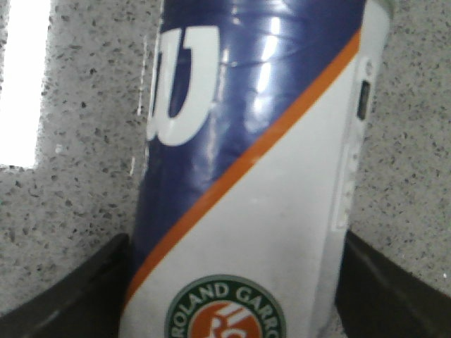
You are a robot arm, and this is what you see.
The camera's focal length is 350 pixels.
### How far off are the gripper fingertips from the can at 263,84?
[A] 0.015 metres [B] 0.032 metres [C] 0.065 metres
C

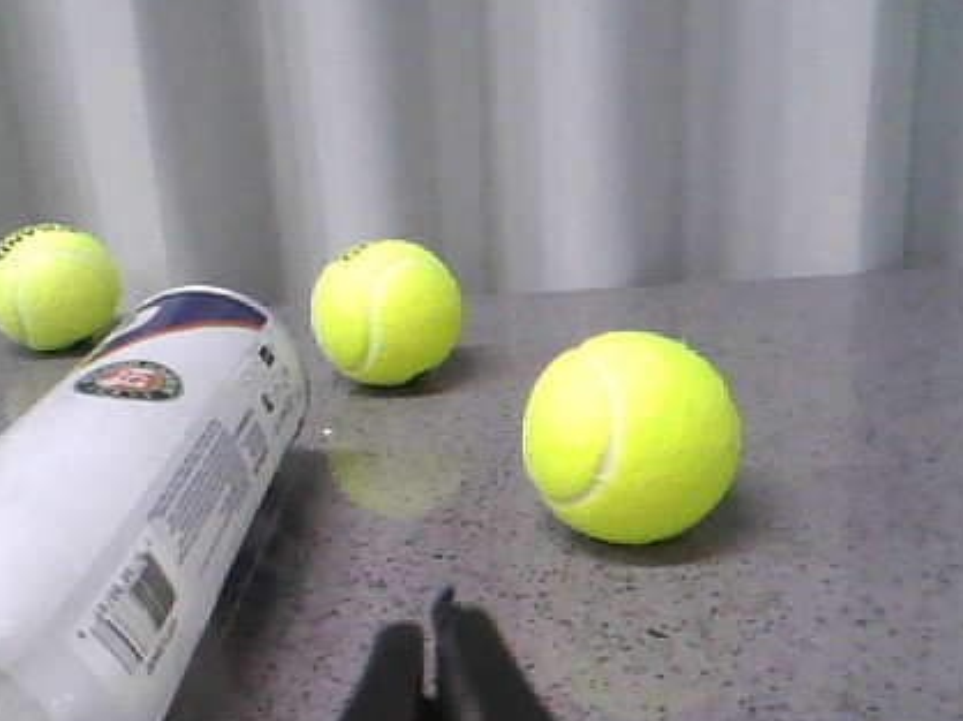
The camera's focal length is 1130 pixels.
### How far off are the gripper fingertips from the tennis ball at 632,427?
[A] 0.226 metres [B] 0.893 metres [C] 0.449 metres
A

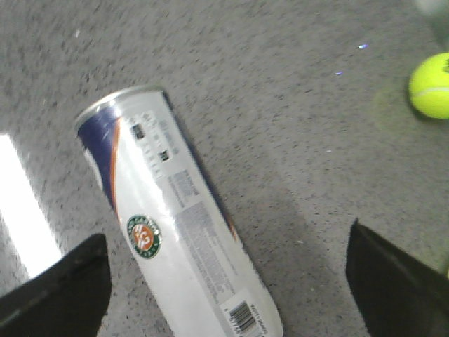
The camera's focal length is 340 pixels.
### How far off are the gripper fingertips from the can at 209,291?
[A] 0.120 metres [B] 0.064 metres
A

